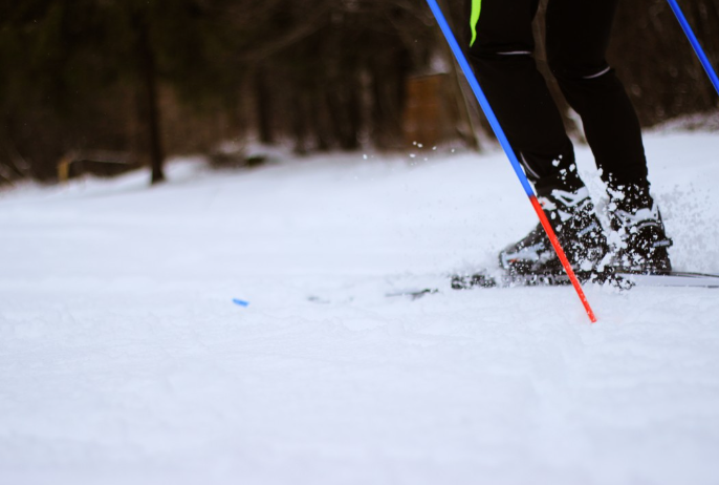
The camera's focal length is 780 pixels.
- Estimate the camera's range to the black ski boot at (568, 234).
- 2.103 metres
